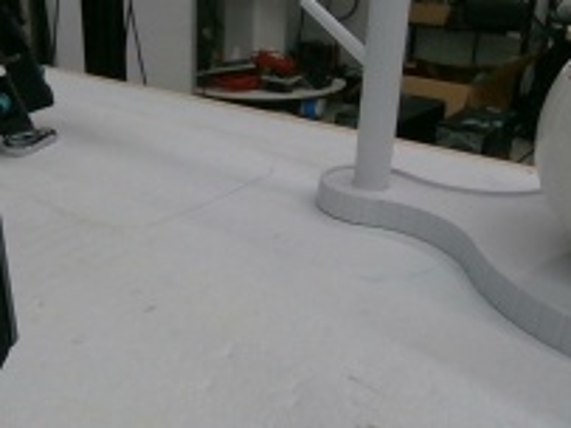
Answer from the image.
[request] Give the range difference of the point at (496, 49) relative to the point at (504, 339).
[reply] The depth of the point at (496, 49) exceeds that of the point at (504, 339) by 2.868 metres.
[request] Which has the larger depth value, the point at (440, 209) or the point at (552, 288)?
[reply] When the point at (440, 209) and the point at (552, 288) are compared by camera distance, the farther is the point at (440, 209).
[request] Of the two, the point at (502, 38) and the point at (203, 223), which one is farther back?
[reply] Of the pair the point at (502, 38) and the point at (203, 223), the one farther out is the point at (502, 38).
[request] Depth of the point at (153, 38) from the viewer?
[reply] The picture puts the point at (153, 38) at a depth of 2.539 metres.
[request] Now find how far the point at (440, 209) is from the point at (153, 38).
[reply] The point at (153, 38) and the point at (440, 209) sit about 2.428 metres from each other.
